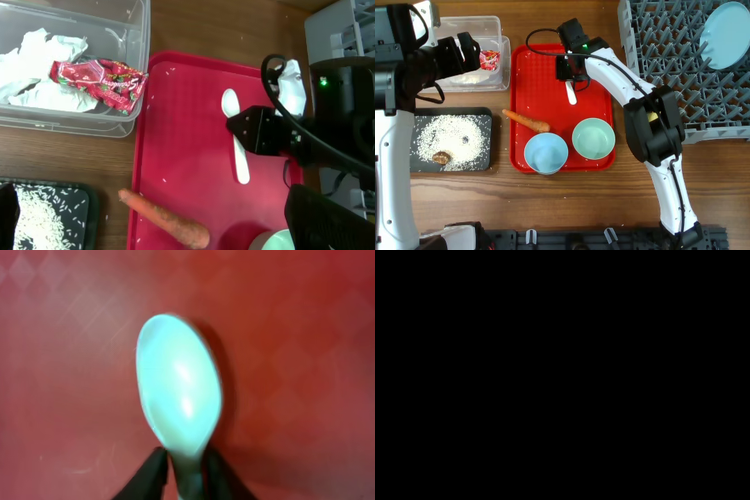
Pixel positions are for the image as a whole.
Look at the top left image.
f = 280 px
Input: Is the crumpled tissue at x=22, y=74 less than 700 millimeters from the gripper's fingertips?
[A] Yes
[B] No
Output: A
